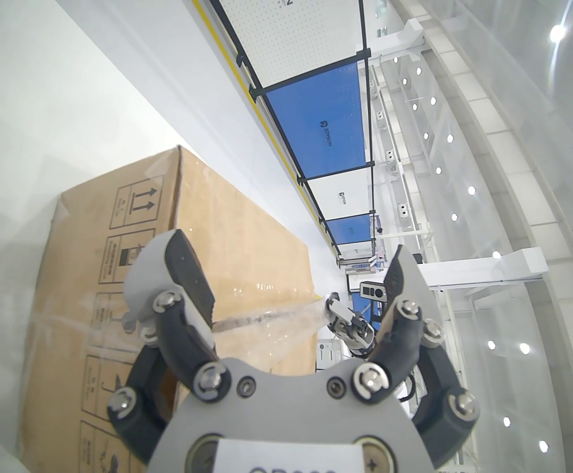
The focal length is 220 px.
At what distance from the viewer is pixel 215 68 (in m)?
1.62

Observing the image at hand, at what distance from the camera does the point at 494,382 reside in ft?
16.15

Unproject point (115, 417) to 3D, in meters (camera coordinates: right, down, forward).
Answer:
(-0.055, 0.056, 0.060)

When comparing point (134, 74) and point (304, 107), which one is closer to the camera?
point (134, 74)

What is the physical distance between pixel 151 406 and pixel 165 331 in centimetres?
2.5

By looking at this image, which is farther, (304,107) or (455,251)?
(455,251)

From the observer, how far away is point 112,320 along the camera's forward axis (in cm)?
13.1

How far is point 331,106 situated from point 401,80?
6.89 m

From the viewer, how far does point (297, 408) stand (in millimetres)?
57

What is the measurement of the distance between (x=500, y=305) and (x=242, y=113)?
26.022ft

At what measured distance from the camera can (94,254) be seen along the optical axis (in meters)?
0.15

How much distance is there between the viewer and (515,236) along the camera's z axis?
5.72m

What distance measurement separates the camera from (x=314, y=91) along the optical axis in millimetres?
2136

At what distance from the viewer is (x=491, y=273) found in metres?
5.72

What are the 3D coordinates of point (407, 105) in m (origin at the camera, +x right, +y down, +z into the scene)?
(3.856, -4.422, 6.999)

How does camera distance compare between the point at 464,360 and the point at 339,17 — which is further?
the point at 464,360

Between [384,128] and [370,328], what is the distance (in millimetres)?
7805

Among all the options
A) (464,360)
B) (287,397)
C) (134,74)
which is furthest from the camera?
(464,360)

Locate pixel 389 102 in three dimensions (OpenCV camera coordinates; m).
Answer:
(3.304, -4.576, 7.106)

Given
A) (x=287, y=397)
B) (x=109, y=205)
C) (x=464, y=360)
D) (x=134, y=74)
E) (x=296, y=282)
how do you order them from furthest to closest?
(x=464, y=360), (x=134, y=74), (x=296, y=282), (x=109, y=205), (x=287, y=397)

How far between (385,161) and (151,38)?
22.477 ft

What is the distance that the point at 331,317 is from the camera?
39.0 cm

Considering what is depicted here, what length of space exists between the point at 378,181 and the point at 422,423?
7422 millimetres
